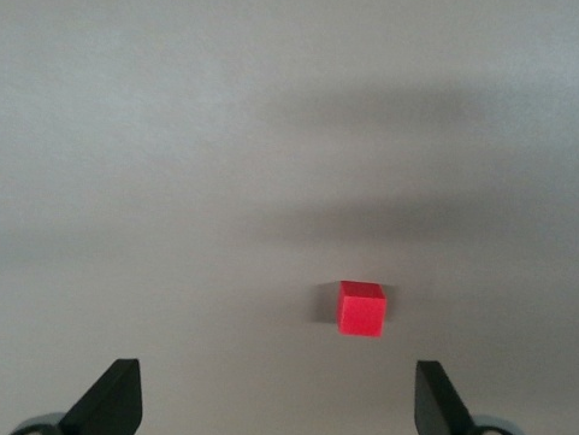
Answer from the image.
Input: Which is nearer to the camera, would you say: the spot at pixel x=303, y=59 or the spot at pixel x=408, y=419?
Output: the spot at pixel x=303, y=59
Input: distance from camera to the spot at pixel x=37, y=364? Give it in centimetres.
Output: 43.5 cm
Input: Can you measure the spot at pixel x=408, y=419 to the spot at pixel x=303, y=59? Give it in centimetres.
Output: 34.2 cm
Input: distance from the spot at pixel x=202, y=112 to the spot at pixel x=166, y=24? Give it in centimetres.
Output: 7.2 cm
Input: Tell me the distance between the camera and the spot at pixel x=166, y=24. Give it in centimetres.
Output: 36.8 cm
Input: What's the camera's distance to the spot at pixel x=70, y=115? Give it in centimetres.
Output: 38.5 cm
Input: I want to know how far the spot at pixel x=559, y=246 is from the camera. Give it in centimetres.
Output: 40.1 cm
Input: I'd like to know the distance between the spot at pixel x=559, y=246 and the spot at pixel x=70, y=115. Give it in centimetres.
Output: 43.1 cm
